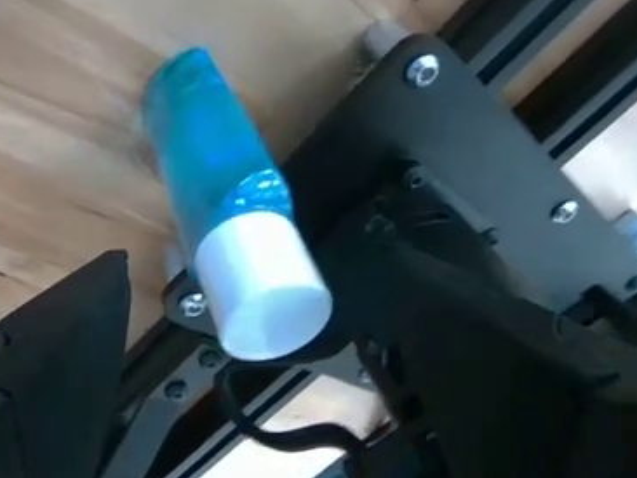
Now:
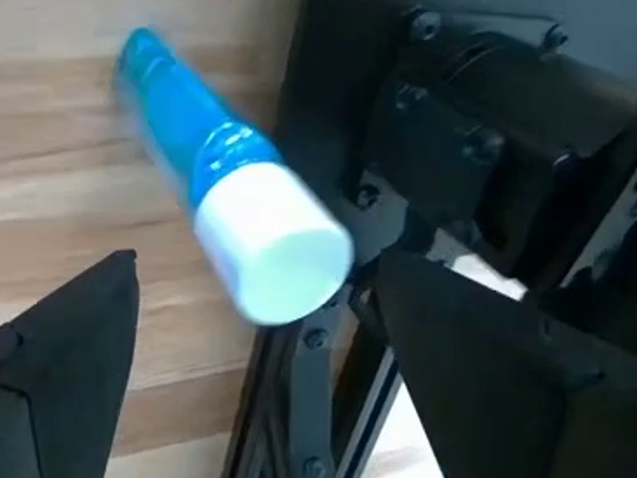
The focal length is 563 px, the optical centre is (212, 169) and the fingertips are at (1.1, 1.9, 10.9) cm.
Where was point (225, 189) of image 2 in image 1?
[243, 224]
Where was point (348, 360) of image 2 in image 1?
[177, 425]
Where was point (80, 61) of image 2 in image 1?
[134, 44]
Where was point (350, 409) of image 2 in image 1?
[164, 464]
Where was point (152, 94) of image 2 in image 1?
[193, 109]
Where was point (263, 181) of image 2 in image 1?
[277, 231]
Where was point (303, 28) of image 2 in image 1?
[329, 127]
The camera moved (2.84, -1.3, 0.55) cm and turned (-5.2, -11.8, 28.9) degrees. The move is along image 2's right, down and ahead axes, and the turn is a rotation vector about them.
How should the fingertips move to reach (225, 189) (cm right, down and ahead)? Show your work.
Match in image 1: (243, 224)
Lens distortion: small
Without the rotation = (243, 224) rotated by (5.2, 11.8, -28.9) degrees = (368, 124)
Disparity in x = 368 − 225 = 143 px
Pixels from centre = 368 − 212 = 156 px
Depth = (focal length × move right − pixels from centre × move ahead) ÷ disparity = (563 × 2.84 − 156 × 0.55) ÷ 143 = (1598.92 − 85.8) ÷ 143 = 1513.12 ÷ 143 = 10.6 cm
Right of the camera = (x − centre x) × depth ÷ focal length = (225 − 212) × 10.6 ÷ 563 = 0.2 cm
Down from the camera = (y − centre y) × depth ÷ focal length = (189 − 169) × 10.6 ÷ 563 = 0.4 cm
Offset = (right, down, depth) − fingertips = (0.2, 0.4, 10.6) − (1.1, 1.9, 10.9) = (-0.9, -1.5, -0.3) cm
Would the fingertips close on that exact spot? maybe
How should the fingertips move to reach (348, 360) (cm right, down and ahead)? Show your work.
Match in image 1: (177, 425)
Lens distortion: small
Without the rotation = (177, 425) rotated by (5.2, 11.8, -28.9) degrees = (404, 331)
Disparity in x = 404 − 348 = 56 px
Pixels from centre = 404 − 212 = 192 px
Depth = (focal length × move right − pixels from centre × move ahead) ÷ disparity = (563 × 2.84 − 192 × 0.55) ÷ 56 = (1598.92 − 105.6) ÷ 56 = 1493.32 ÷ 56 = 26.7 cm
Right of the camera = (x − centre x) × depth ÷ focal length = (348 − 212) × 26.7 ÷ 563 = 6.4 cm
Down from the camera = (y − centre y) × depth ÷ focal length = (360 − 169) × 26.7 ÷ 563 = 9.1 cm
Offset = (right, down, depth) − fingertips = (6.4, 9.1, 26.7) − (1.1, 1.9, 10.9) = (5.3, 7.2, 15.8) cm
Would the fingertips close on that exact spot? no
